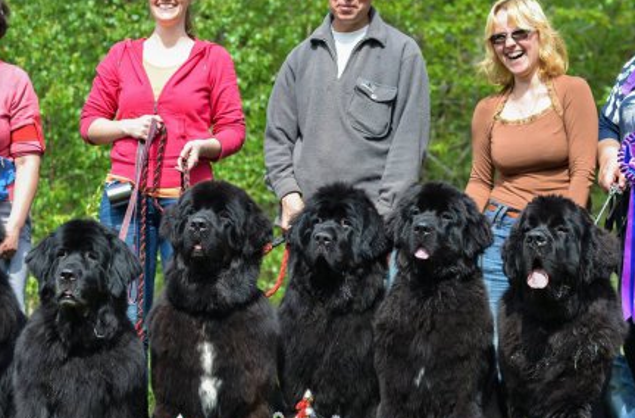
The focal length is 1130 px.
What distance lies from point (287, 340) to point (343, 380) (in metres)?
0.30

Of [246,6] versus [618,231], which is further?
[246,6]

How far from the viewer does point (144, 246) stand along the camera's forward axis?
539 cm

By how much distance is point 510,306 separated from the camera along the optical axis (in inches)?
197

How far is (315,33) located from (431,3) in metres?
7.20

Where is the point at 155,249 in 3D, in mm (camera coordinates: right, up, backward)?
(-795, -199, -5503)

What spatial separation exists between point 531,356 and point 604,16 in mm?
8756

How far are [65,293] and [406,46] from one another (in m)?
1.99

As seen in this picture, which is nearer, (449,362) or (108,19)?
(449,362)

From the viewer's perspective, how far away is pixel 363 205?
16.2 feet

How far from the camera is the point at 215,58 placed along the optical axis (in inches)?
214

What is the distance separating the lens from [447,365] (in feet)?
15.8

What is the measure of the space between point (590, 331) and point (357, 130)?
4.47ft

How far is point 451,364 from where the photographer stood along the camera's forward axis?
15.8ft

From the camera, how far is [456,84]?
12.4 meters

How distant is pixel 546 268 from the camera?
474cm

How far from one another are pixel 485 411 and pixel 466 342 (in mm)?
331

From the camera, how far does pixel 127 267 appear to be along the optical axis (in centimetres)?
475

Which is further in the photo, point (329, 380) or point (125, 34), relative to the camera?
point (125, 34)

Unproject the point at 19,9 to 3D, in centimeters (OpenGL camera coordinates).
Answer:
(-283, 189, -1051)

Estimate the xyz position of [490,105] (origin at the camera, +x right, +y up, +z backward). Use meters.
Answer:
(0.83, 0.50, -5.53)
